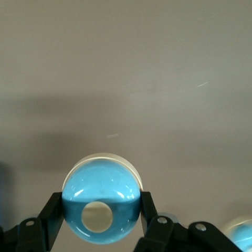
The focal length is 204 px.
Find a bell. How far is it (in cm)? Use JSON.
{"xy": [101, 195], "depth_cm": 13.1}
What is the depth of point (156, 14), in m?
0.31
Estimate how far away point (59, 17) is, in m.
0.31
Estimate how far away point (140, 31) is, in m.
0.31
